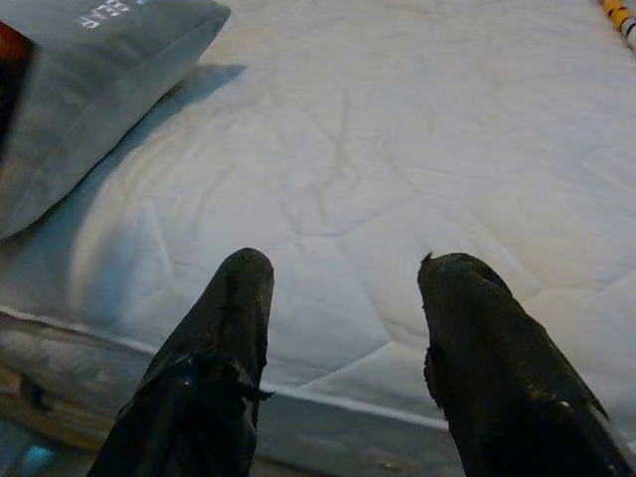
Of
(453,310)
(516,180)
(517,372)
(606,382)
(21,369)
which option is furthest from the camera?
(21,369)

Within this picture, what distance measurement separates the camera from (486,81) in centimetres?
48.3

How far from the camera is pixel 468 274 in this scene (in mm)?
85

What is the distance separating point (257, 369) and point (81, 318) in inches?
14.56

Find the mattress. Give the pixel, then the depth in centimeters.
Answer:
[397,149], 40.7 centimeters

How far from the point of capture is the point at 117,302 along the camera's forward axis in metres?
0.364

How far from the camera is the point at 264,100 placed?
500 mm

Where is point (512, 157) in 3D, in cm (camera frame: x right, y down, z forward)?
(18.4, -7.0, 37.8)

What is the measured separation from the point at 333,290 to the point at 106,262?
211mm

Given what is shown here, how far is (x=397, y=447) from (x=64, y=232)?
0.365 metres

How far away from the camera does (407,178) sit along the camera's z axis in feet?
1.231

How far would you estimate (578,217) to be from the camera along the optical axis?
0.322 meters

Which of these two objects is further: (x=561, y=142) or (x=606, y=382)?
(x=561, y=142)

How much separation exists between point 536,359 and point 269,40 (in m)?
0.679

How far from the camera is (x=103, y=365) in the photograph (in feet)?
1.338

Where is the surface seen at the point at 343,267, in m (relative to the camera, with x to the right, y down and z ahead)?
(0.021, 0.029, 0.328)

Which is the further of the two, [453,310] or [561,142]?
[561,142]

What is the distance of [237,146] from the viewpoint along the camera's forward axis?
0.434m
